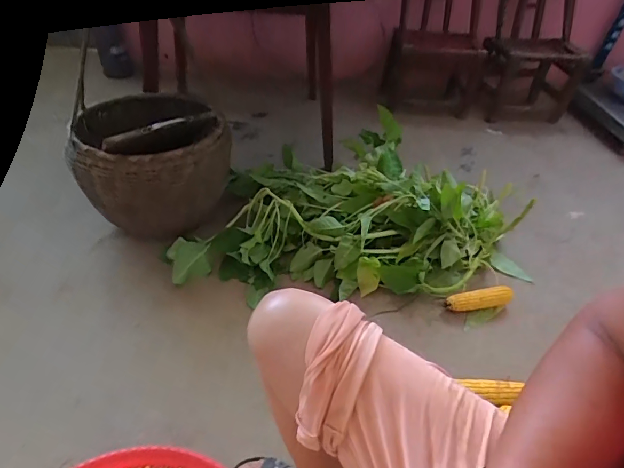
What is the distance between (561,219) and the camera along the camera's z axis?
1429 mm

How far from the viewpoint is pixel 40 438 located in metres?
0.78

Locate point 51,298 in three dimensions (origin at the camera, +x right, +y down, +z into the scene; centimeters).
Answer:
(-63.4, 15.7, 100.2)

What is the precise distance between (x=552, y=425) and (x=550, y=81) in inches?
92.67

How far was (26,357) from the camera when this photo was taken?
0.87 m

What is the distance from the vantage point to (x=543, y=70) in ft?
6.81

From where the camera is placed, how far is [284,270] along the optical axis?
3.731 ft

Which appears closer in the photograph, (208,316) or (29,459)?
(29,459)

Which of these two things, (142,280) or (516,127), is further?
(516,127)

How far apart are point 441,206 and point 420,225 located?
88 mm

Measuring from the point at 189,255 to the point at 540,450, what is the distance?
93.3 cm

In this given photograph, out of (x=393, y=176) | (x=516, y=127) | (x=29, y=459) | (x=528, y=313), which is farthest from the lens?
(x=516, y=127)

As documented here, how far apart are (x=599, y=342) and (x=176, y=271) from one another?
3.043 ft

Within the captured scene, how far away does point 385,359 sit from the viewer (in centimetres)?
43.0

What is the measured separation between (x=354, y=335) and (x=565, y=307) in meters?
0.88

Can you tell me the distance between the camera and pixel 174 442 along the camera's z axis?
0.81 m

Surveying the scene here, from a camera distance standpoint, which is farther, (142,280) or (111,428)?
(142,280)

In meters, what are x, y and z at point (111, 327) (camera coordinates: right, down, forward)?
(-0.461, 0.216, 0.945)

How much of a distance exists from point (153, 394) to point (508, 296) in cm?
90.1

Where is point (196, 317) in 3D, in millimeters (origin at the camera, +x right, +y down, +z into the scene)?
(-274, 199, 973)

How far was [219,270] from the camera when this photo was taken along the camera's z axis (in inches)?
43.02

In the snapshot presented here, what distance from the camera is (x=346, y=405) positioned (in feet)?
1.36

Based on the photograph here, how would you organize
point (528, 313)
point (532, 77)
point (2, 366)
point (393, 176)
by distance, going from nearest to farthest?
point (2, 366) < point (528, 313) < point (393, 176) < point (532, 77)
